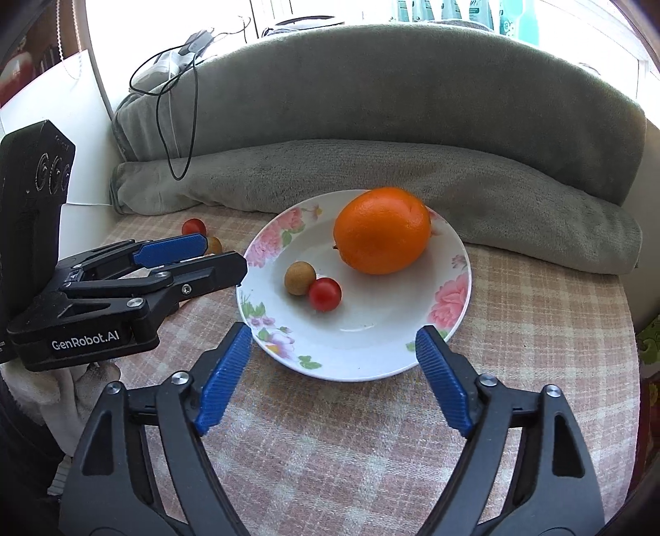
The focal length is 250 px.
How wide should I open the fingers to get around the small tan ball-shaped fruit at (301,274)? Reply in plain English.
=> Close to 0.021 m.
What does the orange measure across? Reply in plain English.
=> My estimate is 0.072 m.
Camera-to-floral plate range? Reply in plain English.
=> Roughly 0.166 m.
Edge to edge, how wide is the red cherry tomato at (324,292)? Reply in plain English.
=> The red cherry tomato at (324,292): about 0.024 m.
